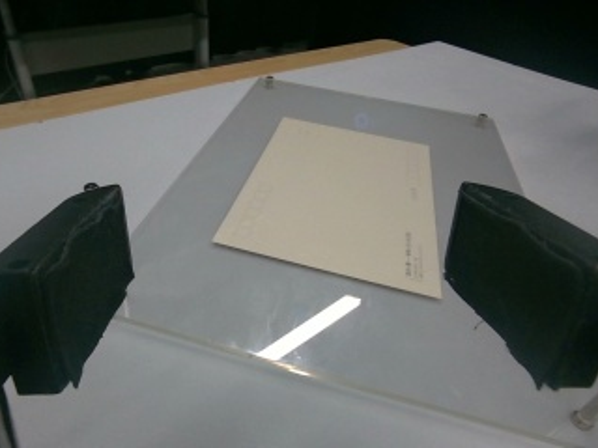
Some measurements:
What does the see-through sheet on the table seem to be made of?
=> It looks like clear acrylic or glass.
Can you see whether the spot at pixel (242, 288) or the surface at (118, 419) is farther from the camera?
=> Of the spot at pixel (242, 288) and the surface at (118, 419), the one farther from the camera is the spot at pixel (242, 288).
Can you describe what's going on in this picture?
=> A cream-colored card or envelope with small printed text lies on a transparent panel with small metal fittings at its corners. The panel is on a white surface, with a wooden edge and a dark area behind it. Two dark gripper fingers reach in from the left and right sides.
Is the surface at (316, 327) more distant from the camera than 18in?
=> no
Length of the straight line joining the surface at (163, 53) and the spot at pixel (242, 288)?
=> The 3D distance between the surface at (163, 53) and the spot at pixel (242, 288) comes to 73.2in.
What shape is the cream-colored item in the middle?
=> A flat rectangle
